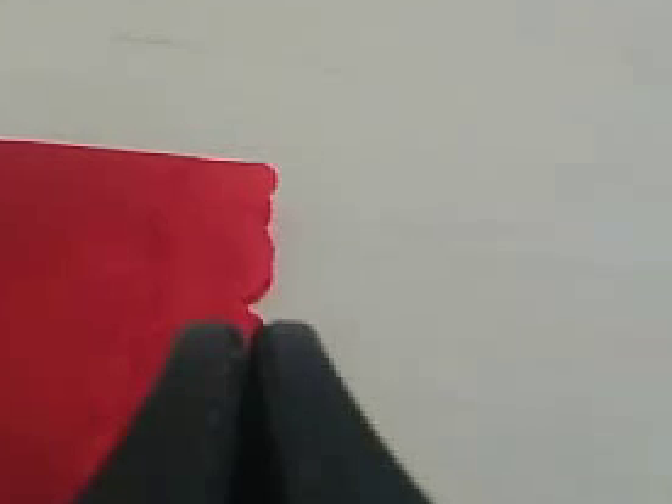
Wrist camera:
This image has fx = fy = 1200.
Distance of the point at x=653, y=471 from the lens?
The depth is 39.0 centimetres.
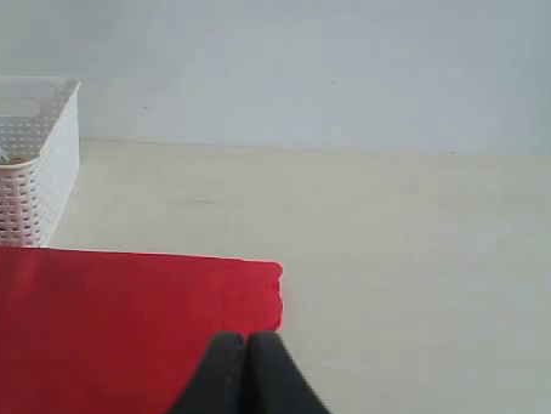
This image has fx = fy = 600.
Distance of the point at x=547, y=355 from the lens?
The depth is 42.1 centimetres.
